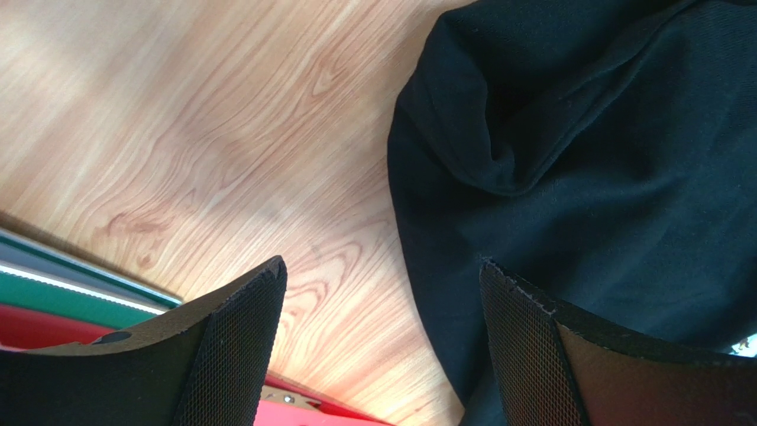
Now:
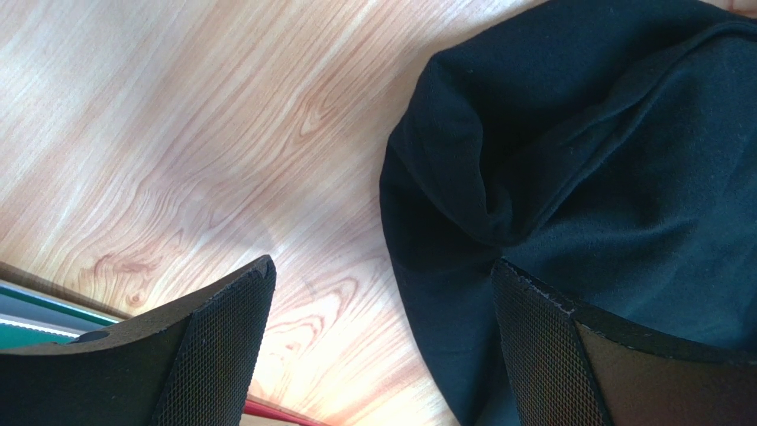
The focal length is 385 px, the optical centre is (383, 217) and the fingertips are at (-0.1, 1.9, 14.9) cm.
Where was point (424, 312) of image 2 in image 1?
[427, 274]
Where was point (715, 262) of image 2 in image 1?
[701, 227]
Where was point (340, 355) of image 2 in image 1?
[342, 323]
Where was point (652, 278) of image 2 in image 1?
[645, 235]
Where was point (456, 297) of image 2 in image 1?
[456, 259]
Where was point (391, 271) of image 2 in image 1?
[396, 234]
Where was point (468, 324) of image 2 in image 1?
[469, 288]
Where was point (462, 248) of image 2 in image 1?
[463, 206]
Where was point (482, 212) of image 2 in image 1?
[487, 159]
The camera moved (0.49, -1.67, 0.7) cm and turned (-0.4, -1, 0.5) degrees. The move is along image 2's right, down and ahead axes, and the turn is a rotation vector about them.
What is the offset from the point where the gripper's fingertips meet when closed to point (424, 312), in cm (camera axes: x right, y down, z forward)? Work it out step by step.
Same point in image 1: (427, 274)
Lens distortion: small
Corrected for the turn = (427, 274) rotated by (0.4, 1, -0.5) degrees = (434, 271)
Shift in y = 271 - 312 = -41 px
Pixels from centre = 271 - 217 = 54 px
Depth = (focal length · move down - pixels from centre · move ahead) / shift = (385 · (-1.67) - 54 · 0.7) / (-41) = (-642.95 - 37.8) / (-41) = -680.75 / (-41) = 16.6 cm
Right of the camera = (x - centre x) · depth / focal length = (424 - 383) · 16.6 / 385 = 1.8 cm
Down from the camera = (y - centre y) · depth / focal length = (312 - 217) · 16.6 / 385 = 4.1 cm
From the fingertips = (right, down, depth) - fingertips = (1.8, 4.1, 16.6) - (-0.1, 1.9, 14.9) = (1.9, 2.2, 1.7) cm
Would closing now pinch that exact spot? no
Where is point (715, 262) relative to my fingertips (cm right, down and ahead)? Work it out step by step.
Same point in image 1: (701, 227)
Lens distortion: small
Corrected for the turn = (701, 227) rotated by (0.4, 1, -0.5) degrees = (712, 222)
Shift in y = 222 - 262 = -40 px
Pixels from centre = 222 - 217 = 5 px
Depth = (focal length · move down - pixels from centre · move ahead) / shift = (385 · (-1.67) - 5 · 0.7) / (-40) = (-642.95 - 3.5) / (-40) = -646.45 / (-40) = 16.2 cm
Right of the camera ≈ 14.2 cm
Down from the camera ≈ 1.9 cm
From the fingertips = (right, down, depth) - fingertips = (14.2, 1.9, 16.2) - (-0.1, 1.9, 14.9) = (14.3, 0.0, 1.3) cm
Would closing now pinch that exact spot? no
